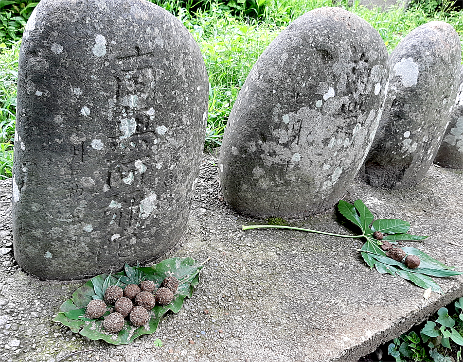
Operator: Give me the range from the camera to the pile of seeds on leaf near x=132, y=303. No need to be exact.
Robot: 33 inches or so.
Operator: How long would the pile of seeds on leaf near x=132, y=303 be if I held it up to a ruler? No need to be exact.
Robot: 5 inches.
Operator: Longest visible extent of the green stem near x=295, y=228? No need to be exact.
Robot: Estimated 8 inches.
